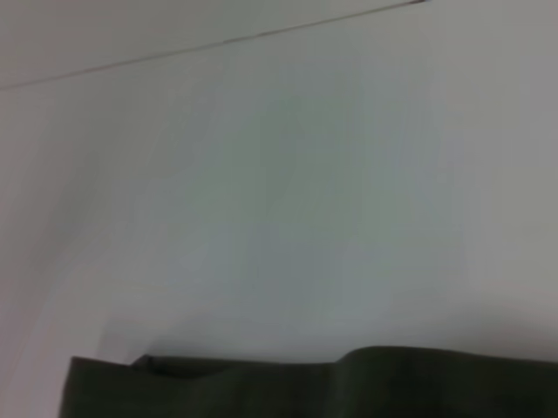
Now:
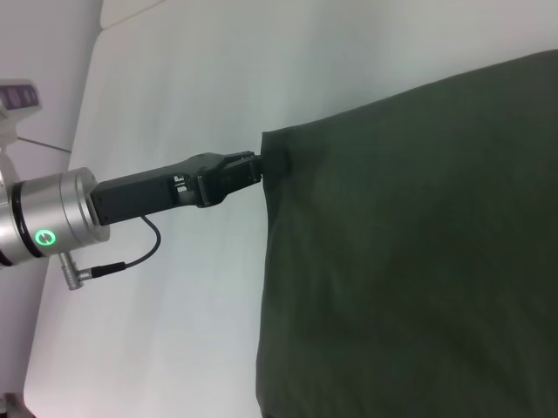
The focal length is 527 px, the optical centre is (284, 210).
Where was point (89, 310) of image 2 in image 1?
out of view
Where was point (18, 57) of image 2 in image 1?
out of view
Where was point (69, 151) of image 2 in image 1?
out of view
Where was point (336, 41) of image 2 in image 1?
[164, 188]
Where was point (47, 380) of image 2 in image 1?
out of view
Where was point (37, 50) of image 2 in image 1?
out of view
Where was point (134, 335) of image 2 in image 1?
out of view
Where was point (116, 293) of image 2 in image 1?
out of view
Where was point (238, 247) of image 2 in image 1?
out of view
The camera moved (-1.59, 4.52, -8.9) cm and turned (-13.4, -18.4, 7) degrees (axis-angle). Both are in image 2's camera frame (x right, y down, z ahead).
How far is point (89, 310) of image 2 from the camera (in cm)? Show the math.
Match in image 1: out of view, so can't triangulate
Depth by eye: about 71.2 cm
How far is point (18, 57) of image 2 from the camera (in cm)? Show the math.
Match in image 1: out of view, so can't triangulate
Depth by eye: about 83.8 cm
